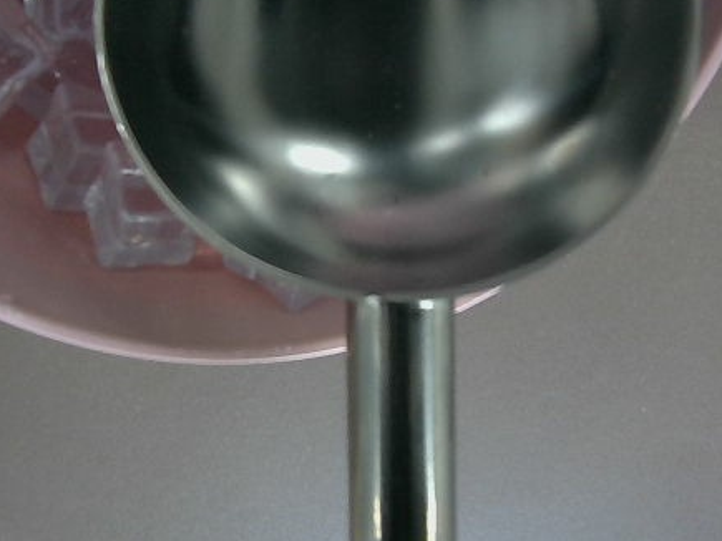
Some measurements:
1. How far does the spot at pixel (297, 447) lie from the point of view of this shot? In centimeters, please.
I'd estimate 28.0 cm.
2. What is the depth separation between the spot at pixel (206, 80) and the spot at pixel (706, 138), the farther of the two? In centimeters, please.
The spot at pixel (706, 138) sits 16.4 cm further back.
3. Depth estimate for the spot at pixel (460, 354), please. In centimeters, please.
Somewhere near 28.0 cm.
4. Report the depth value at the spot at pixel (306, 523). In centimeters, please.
The camera is 29.4 cm from the spot at pixel (306, 523).
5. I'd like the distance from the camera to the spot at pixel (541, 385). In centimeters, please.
About 29.3 cm from the camera.
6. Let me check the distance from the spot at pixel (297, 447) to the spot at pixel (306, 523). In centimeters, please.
Straight line: 3.4 cm.
